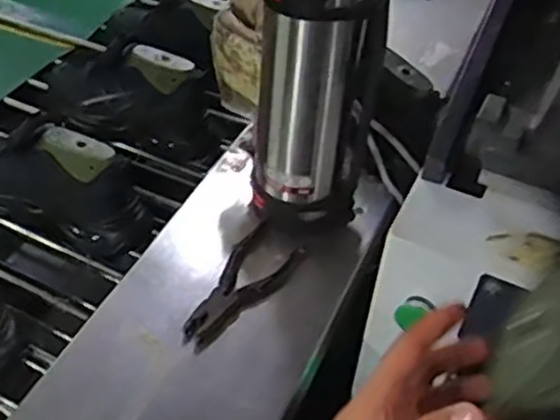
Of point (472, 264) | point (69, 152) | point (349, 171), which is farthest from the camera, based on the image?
point (349, 171)

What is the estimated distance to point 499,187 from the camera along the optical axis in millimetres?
753

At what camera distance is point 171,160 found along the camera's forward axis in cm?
105.3

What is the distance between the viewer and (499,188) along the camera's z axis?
75.4 centimetres

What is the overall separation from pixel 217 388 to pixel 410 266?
23.2cm

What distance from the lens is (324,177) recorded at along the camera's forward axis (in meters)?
0.87

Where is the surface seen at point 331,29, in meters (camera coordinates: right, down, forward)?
(0.050, -0.183, 0.716)

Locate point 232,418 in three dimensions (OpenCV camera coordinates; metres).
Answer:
(-0.050, 0.207, 0.721)

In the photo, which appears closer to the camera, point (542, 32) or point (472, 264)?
point (472, 264)

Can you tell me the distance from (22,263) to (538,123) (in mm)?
954

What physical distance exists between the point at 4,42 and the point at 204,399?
91.5 centimetres

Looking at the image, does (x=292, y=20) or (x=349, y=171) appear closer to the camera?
(x=292, y=20)

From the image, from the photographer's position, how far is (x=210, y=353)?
0.76 meters

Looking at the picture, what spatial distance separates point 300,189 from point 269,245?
0.298 ft

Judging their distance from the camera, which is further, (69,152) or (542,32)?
(542,32)

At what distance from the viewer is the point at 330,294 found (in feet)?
2.95

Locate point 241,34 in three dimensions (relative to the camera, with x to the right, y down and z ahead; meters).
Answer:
(-0.049, -0.214, 0.849)

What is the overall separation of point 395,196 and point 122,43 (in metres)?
0.44

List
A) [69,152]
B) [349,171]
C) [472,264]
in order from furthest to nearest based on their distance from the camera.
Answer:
[349,171] > [69,152] > [472,264]

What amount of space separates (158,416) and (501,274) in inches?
13.90

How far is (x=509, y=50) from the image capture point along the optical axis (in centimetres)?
95.0

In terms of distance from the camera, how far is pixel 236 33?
0.85 meters

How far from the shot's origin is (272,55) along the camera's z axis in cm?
76.8
